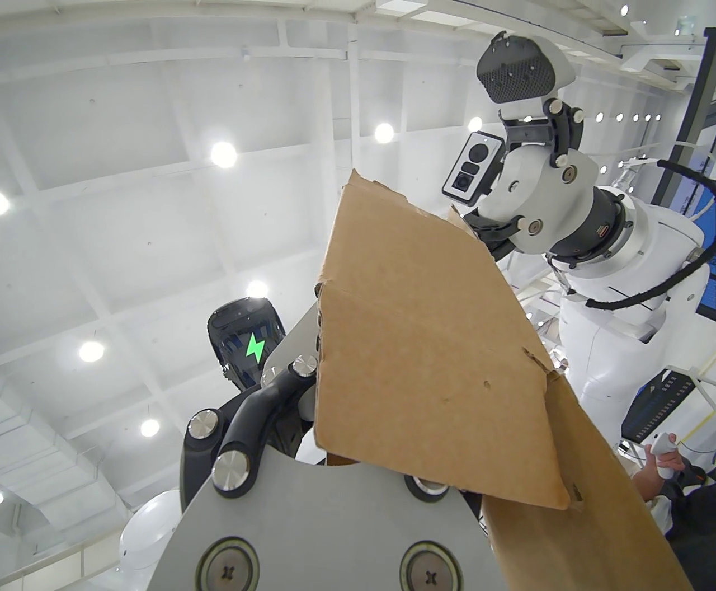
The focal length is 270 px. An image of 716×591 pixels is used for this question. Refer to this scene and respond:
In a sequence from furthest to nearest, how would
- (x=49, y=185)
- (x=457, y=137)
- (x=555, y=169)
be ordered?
(x=457, y=137), (x=49, y=185), (x=555, y=169)

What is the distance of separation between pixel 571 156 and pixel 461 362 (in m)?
0.178

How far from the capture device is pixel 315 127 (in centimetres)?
327.7

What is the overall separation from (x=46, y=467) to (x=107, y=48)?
528.9cm

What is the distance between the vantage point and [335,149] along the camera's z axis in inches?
135.06

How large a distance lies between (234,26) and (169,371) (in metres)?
4.528

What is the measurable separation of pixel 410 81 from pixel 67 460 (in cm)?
688.7

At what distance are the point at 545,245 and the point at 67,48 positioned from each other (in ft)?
13.865

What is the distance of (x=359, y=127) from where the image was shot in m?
3.361

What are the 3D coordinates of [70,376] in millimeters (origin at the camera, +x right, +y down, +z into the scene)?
(-3692, 1175, 3630)

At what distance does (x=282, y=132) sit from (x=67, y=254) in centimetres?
292.9

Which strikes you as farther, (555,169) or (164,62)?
(164,62)

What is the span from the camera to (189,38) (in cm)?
259.7

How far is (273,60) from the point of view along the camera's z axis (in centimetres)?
289.5

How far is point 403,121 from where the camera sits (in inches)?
134.24

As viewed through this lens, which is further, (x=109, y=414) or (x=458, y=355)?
(x=109, y=414)

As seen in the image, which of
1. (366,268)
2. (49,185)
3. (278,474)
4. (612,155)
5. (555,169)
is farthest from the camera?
(612,155)

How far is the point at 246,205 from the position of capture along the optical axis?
3.497 metres

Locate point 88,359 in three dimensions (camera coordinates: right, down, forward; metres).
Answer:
(-3.415, 0.932, 3.625)

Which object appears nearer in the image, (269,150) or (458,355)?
(458,355)

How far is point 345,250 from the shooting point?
0.277 ft

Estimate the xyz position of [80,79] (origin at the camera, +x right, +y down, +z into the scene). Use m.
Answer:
(-2.584, -2.167, 2.493)

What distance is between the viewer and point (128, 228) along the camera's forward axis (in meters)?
3.220
